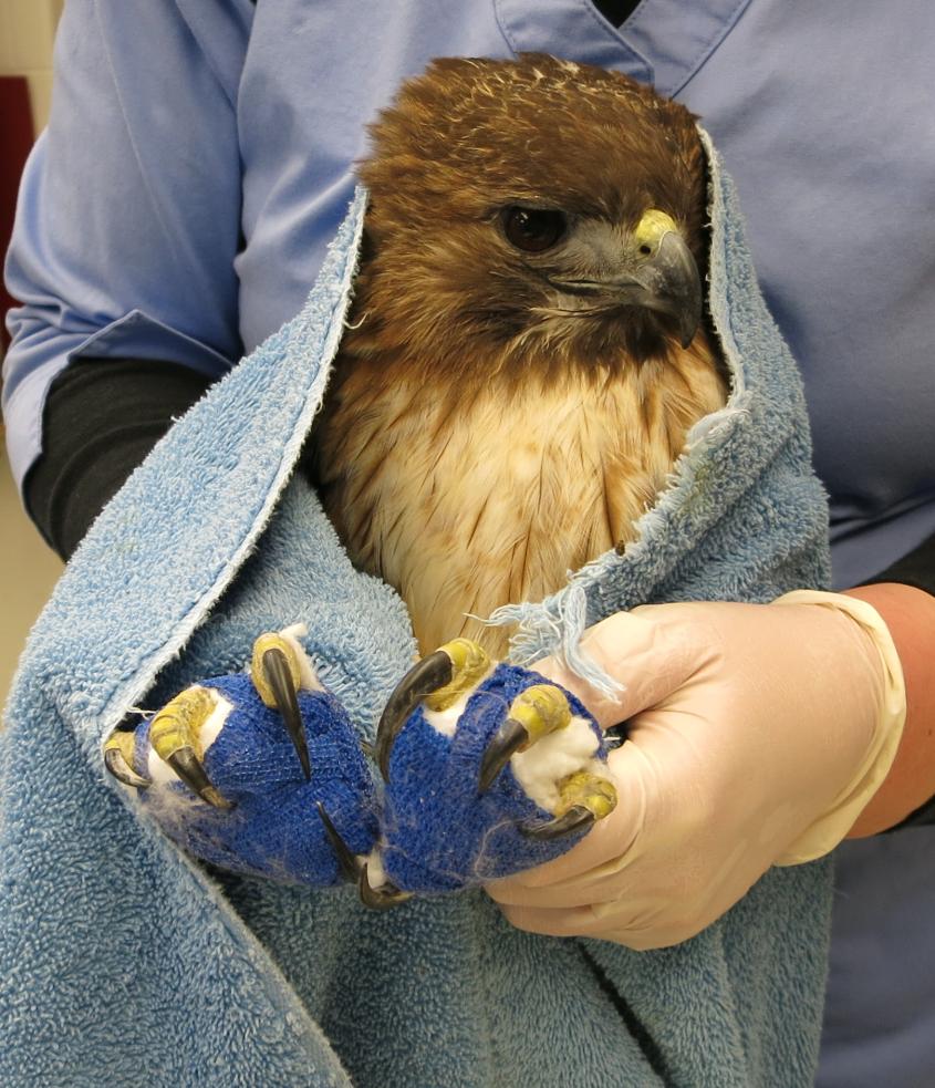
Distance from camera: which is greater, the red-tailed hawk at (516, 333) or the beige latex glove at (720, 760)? The red-tailed hawk.
